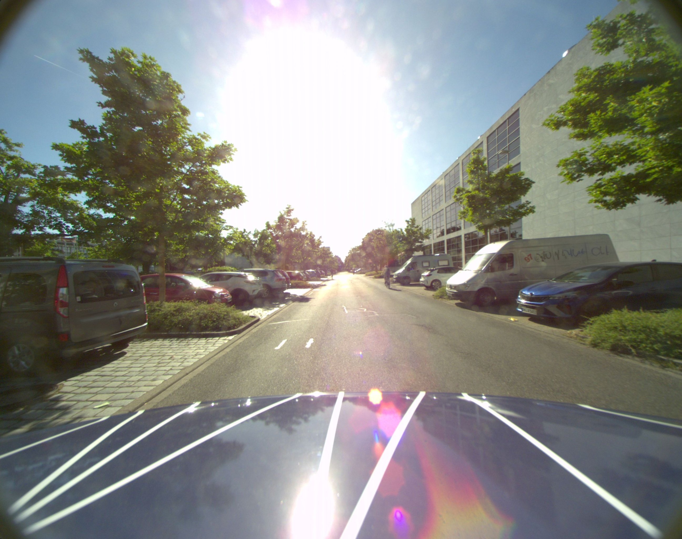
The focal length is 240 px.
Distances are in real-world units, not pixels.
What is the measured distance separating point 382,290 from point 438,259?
7.79 meters

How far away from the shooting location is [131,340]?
4829 mm

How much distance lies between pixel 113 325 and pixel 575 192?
23.6m

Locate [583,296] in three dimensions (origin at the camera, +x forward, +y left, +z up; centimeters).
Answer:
(543, -546, -55)

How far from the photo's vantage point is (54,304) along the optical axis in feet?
11.8

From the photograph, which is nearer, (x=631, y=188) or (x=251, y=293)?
(x=631, y=188)

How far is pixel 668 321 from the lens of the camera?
416 centimetres

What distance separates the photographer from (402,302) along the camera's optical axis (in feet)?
34.2

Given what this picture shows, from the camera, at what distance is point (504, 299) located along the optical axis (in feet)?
28.7

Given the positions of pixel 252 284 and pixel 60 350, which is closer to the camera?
pixel 60 350

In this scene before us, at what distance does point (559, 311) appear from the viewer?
561 centimetres

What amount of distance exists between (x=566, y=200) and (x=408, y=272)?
11.6 metres

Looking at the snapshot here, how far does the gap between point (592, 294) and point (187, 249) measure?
98.6ft

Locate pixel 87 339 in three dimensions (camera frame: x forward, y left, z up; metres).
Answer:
(3.89, 4.13, -1.10)

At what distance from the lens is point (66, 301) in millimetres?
3754

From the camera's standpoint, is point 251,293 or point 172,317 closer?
point 172,317

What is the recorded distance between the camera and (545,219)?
59.9 ft

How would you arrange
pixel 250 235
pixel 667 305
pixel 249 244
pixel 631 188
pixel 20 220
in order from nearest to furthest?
pixel 631 188
pixel 667 305
pixel 20 220
pixel 249 244
pixel 250 235

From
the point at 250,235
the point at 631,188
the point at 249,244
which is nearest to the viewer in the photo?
the point at 631,188

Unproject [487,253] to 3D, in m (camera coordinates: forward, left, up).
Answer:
(9.28, -5.61, 0.72)

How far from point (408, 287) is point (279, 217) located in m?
11.9

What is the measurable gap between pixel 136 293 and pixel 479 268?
10.3 meters

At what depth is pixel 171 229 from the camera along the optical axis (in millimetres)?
6732
